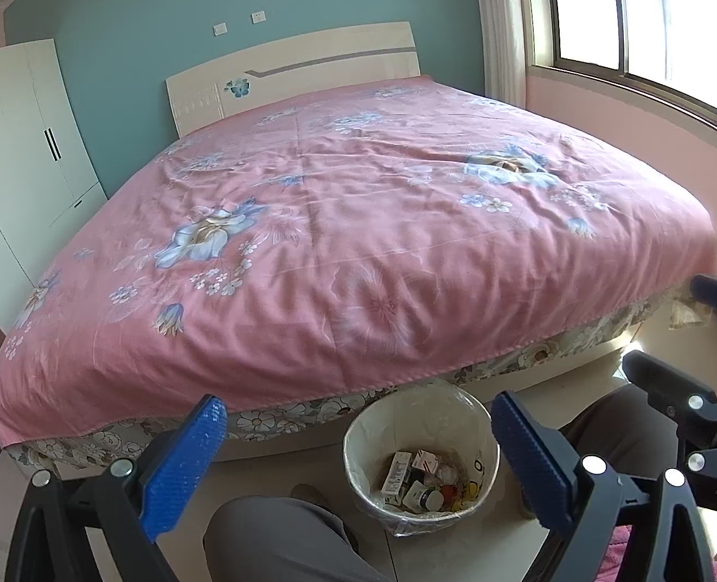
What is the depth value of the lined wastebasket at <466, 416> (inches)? Depth: 21.0 inches.
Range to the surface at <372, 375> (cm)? Estimated at 44.1 centimetres.
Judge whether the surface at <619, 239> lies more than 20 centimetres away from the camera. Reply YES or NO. YES.
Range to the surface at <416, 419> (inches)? Around 24.3 inches.
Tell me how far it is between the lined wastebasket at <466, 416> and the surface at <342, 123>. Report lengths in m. The distance is about 1.050 metres.
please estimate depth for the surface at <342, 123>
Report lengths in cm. 111.3 centimetres.
